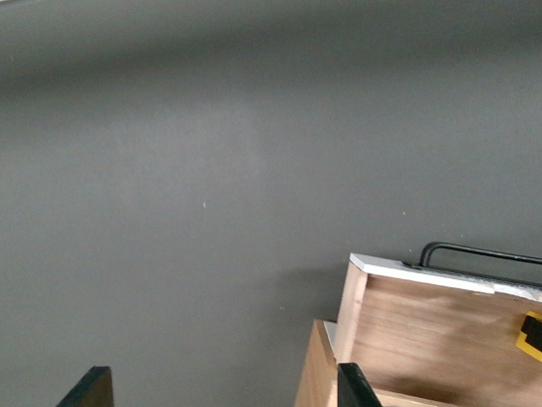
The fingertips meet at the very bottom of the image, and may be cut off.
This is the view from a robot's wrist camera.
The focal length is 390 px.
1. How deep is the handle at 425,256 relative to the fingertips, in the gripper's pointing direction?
Around 27.8 centimetres
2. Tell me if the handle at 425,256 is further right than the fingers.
Yes
